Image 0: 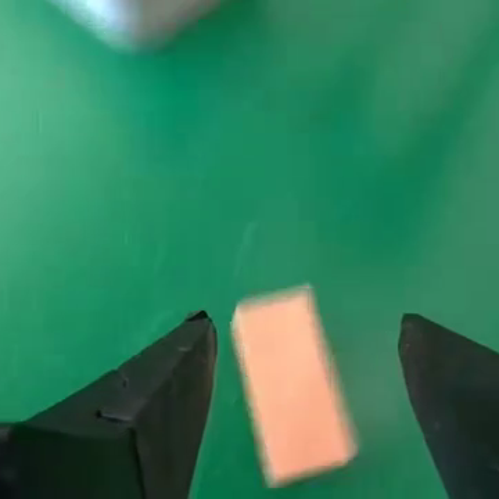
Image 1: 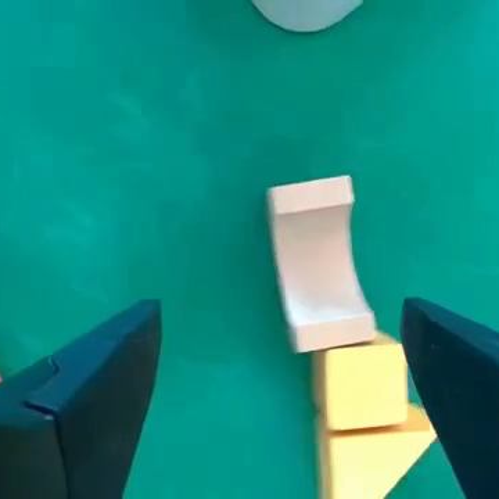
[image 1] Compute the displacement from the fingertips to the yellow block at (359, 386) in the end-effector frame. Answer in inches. right 1.1 inches, down 1.9 inches, forward 1.5 inches
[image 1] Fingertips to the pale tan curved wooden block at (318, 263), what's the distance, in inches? 2.8 inches
